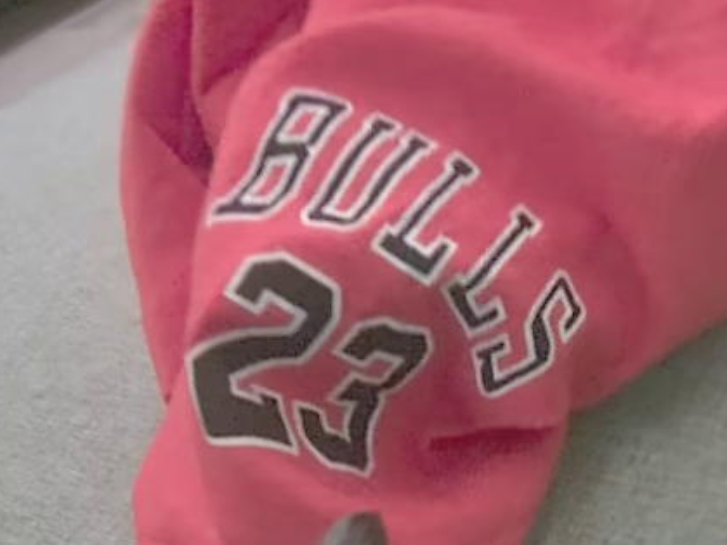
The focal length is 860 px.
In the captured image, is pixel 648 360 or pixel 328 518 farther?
pixel 648 360

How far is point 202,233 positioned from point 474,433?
0.051m

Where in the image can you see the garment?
(547, 124)

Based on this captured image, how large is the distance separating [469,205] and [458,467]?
0.135 feet

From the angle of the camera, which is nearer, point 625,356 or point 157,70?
point 625,356

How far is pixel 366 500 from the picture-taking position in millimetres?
125

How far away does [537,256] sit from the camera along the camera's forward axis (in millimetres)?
132

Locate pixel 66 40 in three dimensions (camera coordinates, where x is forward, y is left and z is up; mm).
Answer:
(2259, 649, 500)

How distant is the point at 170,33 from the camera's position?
18.8cm

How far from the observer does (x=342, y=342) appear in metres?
0.129

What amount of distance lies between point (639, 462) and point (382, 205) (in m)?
0.064

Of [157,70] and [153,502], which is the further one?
[157,70]

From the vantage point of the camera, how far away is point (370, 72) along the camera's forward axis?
0.464ft

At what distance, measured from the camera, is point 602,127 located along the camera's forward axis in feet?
0.437

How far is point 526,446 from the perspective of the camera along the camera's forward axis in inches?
5.43

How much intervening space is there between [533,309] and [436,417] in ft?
0.080

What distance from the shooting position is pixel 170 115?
18.9 centimetres

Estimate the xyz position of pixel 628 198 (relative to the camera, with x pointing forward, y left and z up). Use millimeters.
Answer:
(134, -41, 12)
